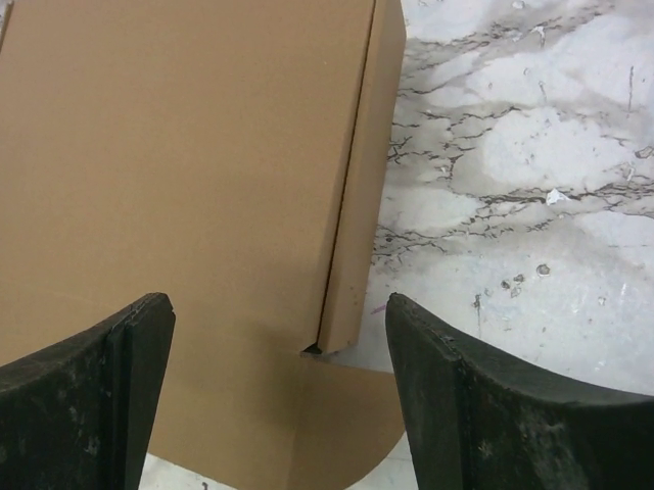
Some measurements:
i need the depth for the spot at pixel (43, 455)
6.9 cm

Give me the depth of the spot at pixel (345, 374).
18.3 cm

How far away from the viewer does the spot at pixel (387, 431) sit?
18.0 cm

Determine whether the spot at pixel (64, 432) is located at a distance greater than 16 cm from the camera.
no

